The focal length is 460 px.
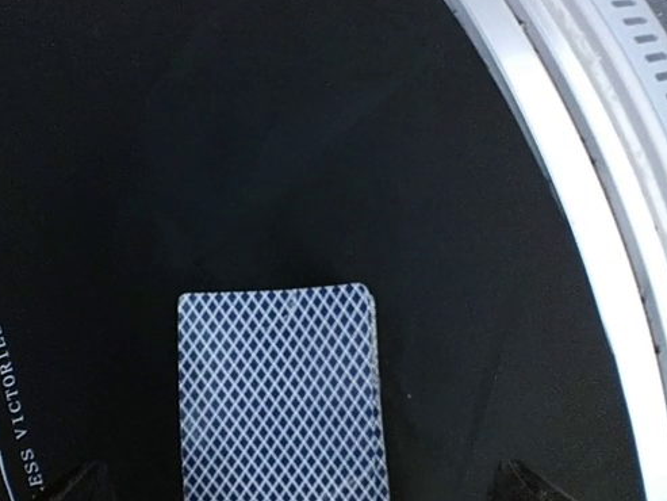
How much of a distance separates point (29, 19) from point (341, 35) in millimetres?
173

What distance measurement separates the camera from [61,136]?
0.584 feet

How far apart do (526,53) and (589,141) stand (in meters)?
0.046

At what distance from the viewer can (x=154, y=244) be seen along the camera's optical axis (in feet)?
0.551

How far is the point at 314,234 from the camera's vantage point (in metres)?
0.167

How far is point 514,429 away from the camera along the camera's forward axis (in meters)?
0.152

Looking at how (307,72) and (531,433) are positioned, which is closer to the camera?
(531,433)

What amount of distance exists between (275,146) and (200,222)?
4.1 centimetres

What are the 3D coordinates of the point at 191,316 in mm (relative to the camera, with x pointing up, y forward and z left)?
(-21, 143, 46)

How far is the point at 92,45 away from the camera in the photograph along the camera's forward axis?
0.186 m

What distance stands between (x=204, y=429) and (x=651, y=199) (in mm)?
196

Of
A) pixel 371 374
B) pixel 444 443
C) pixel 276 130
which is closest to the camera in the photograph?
pixel 371 374

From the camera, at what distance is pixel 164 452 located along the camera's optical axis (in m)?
0.154

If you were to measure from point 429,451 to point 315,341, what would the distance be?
0.061m

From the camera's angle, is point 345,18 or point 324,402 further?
point 345,18

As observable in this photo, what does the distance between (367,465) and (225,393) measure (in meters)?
0.049

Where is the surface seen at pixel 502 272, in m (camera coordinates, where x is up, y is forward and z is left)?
(-0.008, 0.163, -0.062)

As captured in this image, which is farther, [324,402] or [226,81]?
[226,81]

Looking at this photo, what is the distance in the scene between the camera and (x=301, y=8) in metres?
0.184

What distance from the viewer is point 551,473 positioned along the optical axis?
14.9 cm

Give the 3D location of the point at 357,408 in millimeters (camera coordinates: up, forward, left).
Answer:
(-46, 131, -8)

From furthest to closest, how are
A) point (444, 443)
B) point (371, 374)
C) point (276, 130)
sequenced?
point (276, 130) > point (444, 443) > point (371, 374)

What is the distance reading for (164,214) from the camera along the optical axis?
17.0 cm
